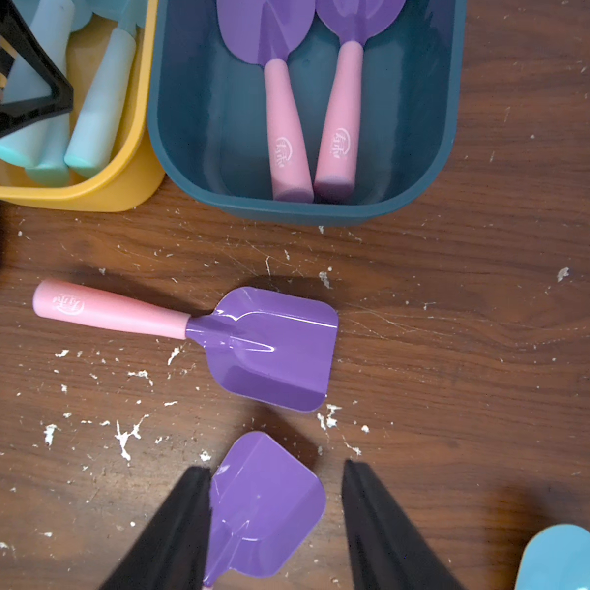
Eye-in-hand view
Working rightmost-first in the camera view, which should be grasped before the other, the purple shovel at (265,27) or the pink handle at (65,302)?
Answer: the purple shovel
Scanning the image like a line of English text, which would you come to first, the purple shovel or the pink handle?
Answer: the pink handle
